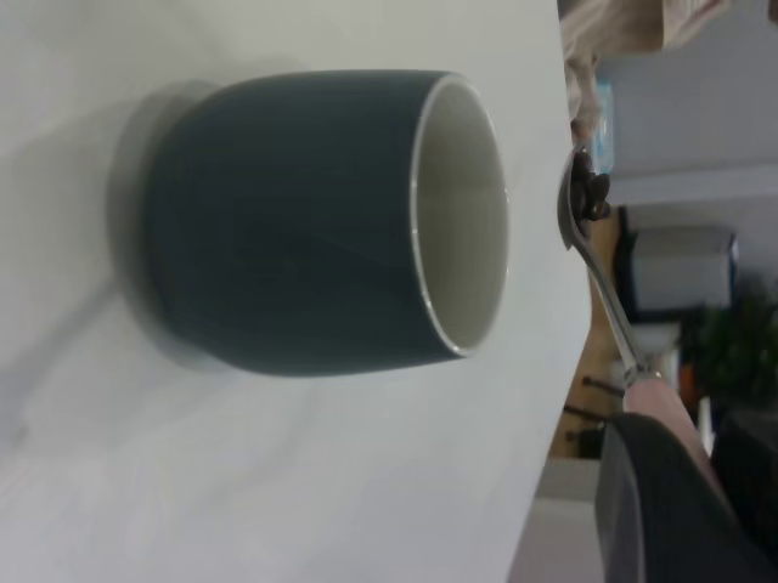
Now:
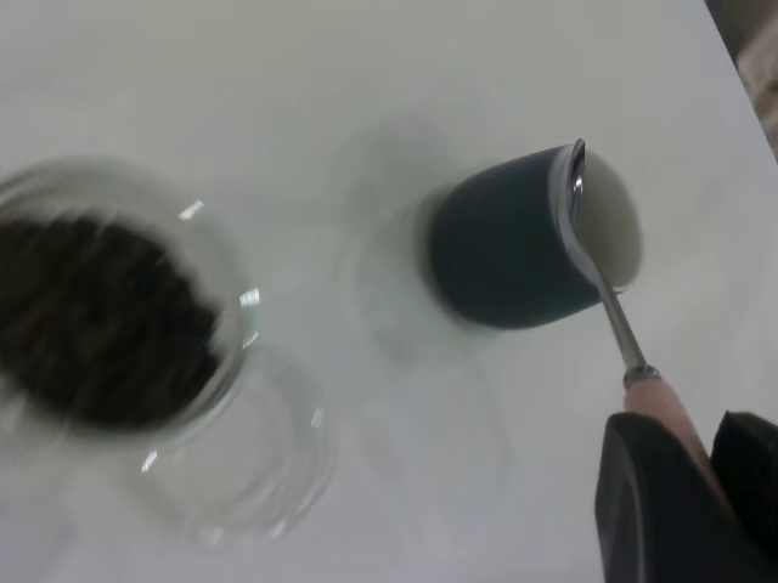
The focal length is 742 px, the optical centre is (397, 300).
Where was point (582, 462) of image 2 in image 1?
[333, 538]
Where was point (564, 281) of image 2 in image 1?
[407, 318]
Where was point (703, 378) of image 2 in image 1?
[477, 399]
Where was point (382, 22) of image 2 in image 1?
out of view
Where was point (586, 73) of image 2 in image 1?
out of view
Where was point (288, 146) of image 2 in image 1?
out of view
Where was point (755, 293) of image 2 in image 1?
[534, 295]
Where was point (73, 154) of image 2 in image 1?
out of view
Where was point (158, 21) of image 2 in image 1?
out of view
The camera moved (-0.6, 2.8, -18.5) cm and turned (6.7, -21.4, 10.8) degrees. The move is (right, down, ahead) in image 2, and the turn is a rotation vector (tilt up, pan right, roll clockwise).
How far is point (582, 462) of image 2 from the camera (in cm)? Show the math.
Same point in image 1: (333, 538)
Lens distortion: small
With the camera's turn undone = (333, 538) rotated by (-6.7, 21.4, -10.8) degrees = (680, 635)
Disparity in y = 635 - 462 = 173 px
Pixels from centre = 635 - 300 = 335 px
Depth = (focal length * move down - pixels from centre * move ahead) / disparity = (742 * 2.8 - 335 * (-18.5)) / 173 = (2077.6 - (-6197.5)) / 173 = 8275.1 / 173 = 47.8 cm
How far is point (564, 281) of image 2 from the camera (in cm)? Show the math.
Same point in image 1: (407, 318)
Lens distortion: small
With the camera's turn undone = (407, 318) rotated by (-6.7, 21.4, -10.8) degrees = (712, 381)
Disparity in x = 712 - 564 = 148 px
Pixels from centre = 712 - 397 = 315 px
Depth = (focal length * move right - pixels from centre * move ahead) / disparity = (742 * (-0.6) - 315 * (-18.5)) / 148 = (-445.2 - (-5827.5)) / 148 = 5382.3 / 148 = 36.4 cm
